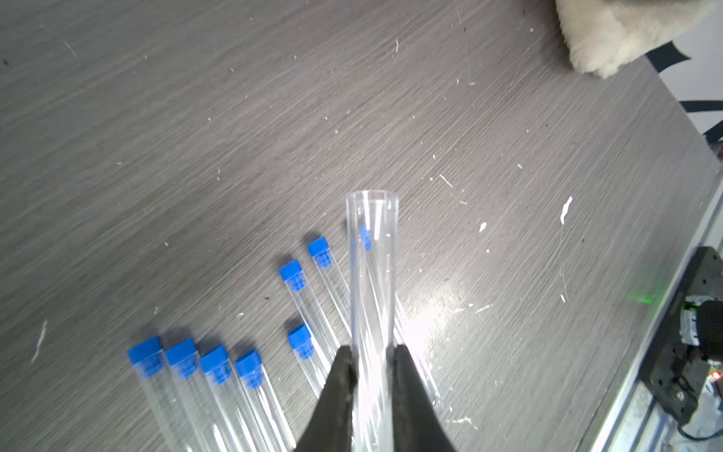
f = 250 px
(1) Need to know if the stoppered tubes @ (250, 369) is further from the camera than the spot at pixel (335, 118).
Solution: No.
(2) How much greater is the camera distance to the spot at pixel (642, 320) than to the blue stopper @ (144, 354)? [centimetres]
Solution: The depth gap between the blue stopper @ (144, 354) and the farther spot at pixel (642, 320) is 13.1 centimetres.
(3) what's the real distance the stoppered tubes @ (250, 369) to the blue stopper @ (144, 354)
[centimetres]
Solution: The segment joining the stoppered tubes @ (250, 369) and the blue stopper @ (144, 354) has a length of 6.6 centimetres.
(4) distance from camera to the worktop @ (195, 157)? [centimetres]
Solution: From the viewpoint of this photo, the worktop @ (195, 157) is 19.4 centimetres away.
(5) Which one is less deep in the scene, the spot at pixel (452, 408) or the spot at pixel (181, 275)?
Solution: Out of the spot at pixel (452, 408) and the spot at pixel (181, 275), closest to the camera is the spot at pixel (181, 275).
(6) i need the depth for the spot at pixel (581, 27)
[centimetres]
Solution: The picture puts the spot at pixel (581, 27) at a depth of 30.2 centimetres.
(7) How far is the spot at pixel (452, 408) to the worktop @ (195, 157)? [centimetres]
Solution: Taking depth into account, the spot at pixel (452, 408) and the worktop @ (195, 157) are 28.8 centimetres apart.
